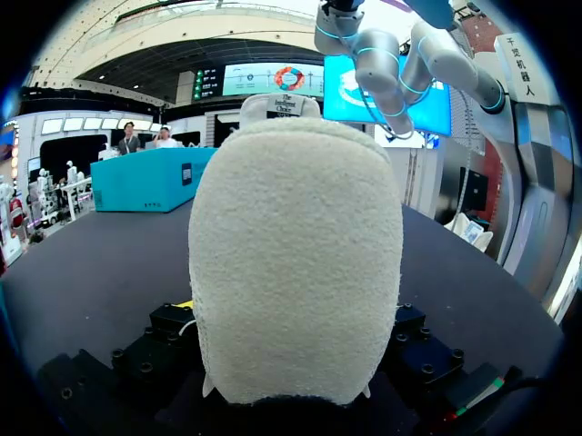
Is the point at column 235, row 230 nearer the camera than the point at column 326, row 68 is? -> yes
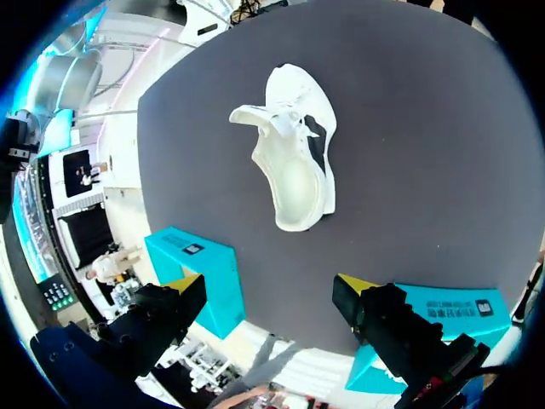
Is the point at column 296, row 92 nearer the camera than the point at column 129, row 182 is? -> yes
